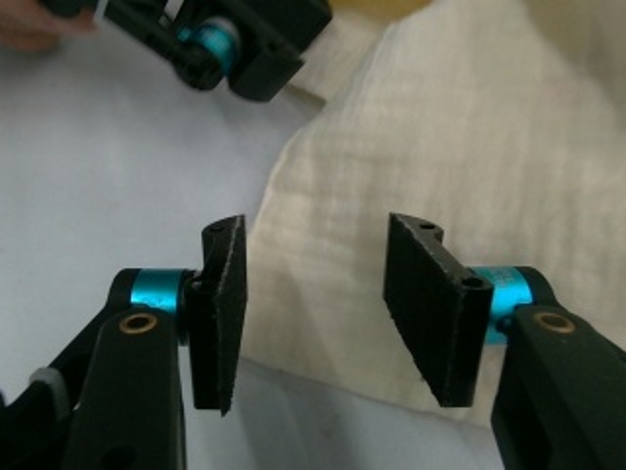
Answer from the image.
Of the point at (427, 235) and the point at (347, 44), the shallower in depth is the point at (427, 235).
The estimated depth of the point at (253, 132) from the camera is 15.6 cm.
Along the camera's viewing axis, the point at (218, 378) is 7.2 cm out.
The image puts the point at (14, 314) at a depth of 12.4 cm.
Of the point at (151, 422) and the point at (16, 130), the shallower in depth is the point at (151, 422).
